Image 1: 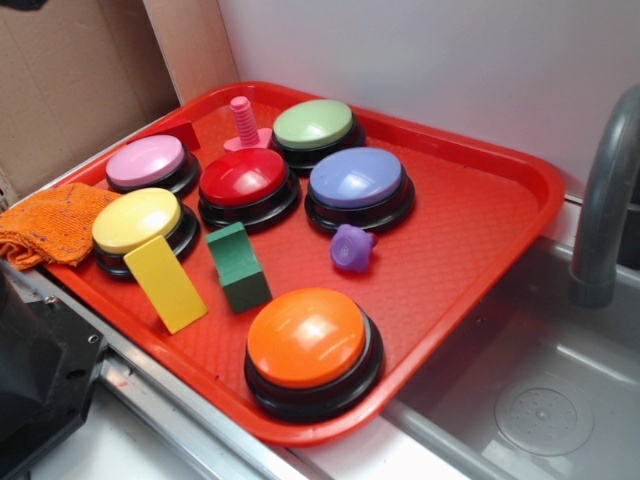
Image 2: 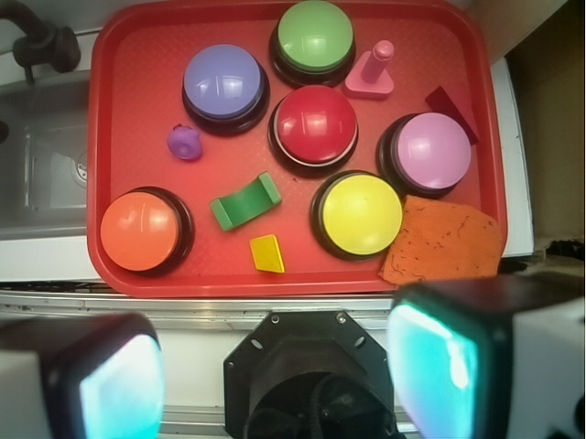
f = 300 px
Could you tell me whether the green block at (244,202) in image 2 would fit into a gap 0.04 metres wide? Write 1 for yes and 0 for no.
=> 1
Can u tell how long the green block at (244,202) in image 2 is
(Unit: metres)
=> 0.061
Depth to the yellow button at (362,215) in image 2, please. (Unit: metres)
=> 0.264
